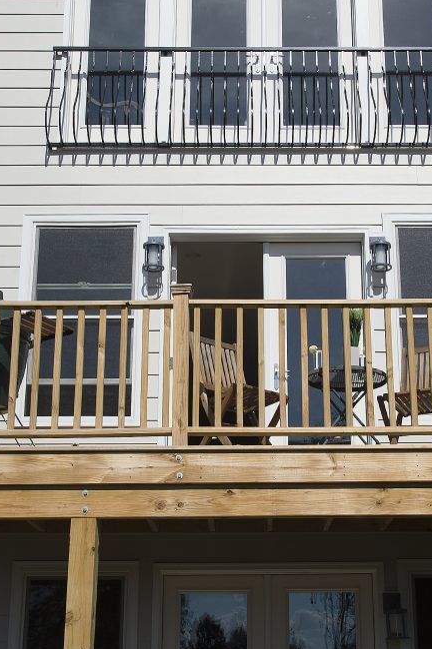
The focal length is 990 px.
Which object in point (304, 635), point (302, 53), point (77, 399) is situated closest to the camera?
point (77, 399)

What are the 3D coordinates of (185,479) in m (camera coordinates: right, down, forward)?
(-0.18, 0.92, 5.88)

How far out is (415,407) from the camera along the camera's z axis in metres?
5.96

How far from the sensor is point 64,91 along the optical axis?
325 inches

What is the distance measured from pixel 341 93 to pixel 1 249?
3066mm

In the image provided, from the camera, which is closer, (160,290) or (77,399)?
(77,399)

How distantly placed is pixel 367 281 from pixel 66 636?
12.0ft

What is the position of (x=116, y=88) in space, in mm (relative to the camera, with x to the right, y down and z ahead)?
(-827, -1971, 8340)

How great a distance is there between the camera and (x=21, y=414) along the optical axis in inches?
298

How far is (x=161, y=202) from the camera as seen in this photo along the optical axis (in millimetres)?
7961

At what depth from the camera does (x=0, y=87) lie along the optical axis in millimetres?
8291

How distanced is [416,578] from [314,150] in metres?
3.46

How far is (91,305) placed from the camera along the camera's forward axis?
603 centimetres

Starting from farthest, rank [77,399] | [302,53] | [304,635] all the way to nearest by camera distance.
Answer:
[302,53]
[304,635]
[77,399]

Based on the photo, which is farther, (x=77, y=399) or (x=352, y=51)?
(x=352, y=51)

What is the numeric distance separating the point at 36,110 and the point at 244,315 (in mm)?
2971

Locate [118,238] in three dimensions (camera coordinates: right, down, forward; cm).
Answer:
(-77, -69, 792)

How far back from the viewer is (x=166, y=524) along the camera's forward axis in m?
6.62

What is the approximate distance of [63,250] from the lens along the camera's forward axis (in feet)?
26.0

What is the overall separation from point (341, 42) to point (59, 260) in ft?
10.1

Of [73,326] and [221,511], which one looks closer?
[221,511]

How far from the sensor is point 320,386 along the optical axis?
23.5 ft

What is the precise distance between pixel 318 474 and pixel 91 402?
230 cm
